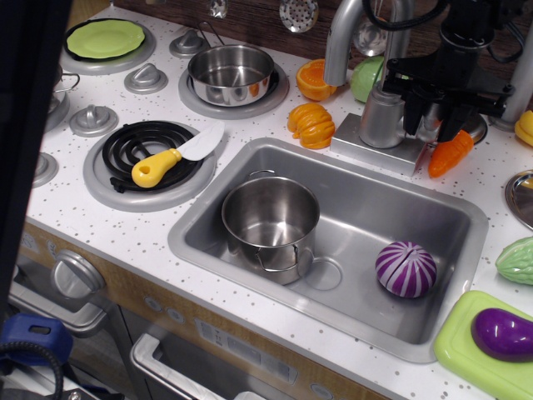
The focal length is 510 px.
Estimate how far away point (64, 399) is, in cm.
26.2
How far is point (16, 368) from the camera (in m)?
0.273
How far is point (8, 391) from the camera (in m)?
0.265
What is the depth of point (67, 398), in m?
0.262
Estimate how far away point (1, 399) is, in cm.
26.2
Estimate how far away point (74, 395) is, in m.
0.263
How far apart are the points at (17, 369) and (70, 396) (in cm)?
3.5
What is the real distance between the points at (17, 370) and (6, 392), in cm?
1.2
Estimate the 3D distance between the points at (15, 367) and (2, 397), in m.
0.016
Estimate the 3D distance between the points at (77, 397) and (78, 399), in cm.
0.1
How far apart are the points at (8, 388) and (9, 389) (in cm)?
0.1
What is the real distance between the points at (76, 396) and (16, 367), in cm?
3.9
